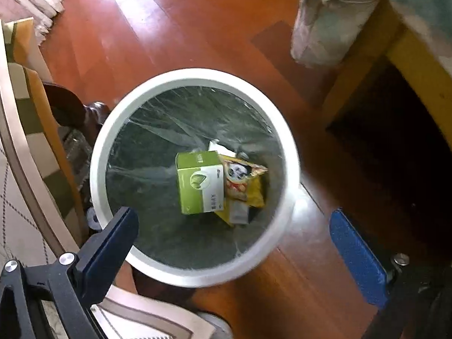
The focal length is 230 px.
Teleop here, how wide is the green box so I can set the jaws (millimetres)?
It's about 67 millimeters across.
Tell me the distance between the camera and the green box. (in millimetres)
Somewhere near 339 millimeters.
What does the green box measure lengthwise (millimetres)?
It comes to about 95 millimeters.
